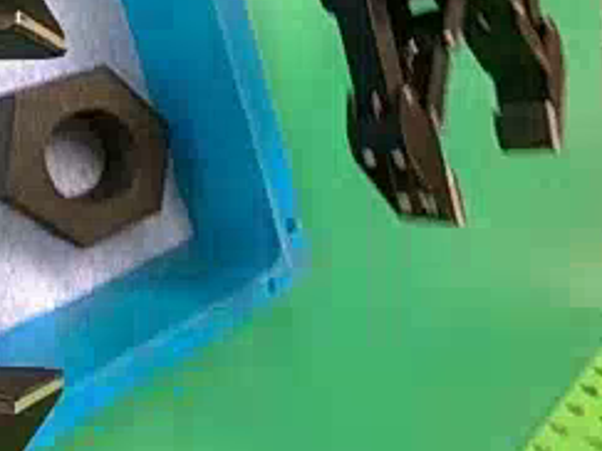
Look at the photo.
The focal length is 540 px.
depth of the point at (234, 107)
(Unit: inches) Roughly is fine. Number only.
12
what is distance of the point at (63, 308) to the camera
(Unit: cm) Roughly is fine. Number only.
32
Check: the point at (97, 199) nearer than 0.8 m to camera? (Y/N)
Y
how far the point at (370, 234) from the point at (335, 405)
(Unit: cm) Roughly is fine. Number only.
17
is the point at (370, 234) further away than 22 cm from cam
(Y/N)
Y
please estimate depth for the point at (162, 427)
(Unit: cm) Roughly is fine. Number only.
40
